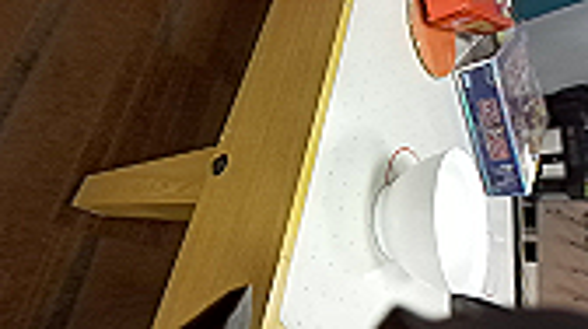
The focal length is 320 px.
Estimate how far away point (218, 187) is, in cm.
31.3
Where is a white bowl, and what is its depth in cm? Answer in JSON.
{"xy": [428, 211], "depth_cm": 26.8}
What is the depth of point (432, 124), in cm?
47.5
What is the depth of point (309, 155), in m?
0.245
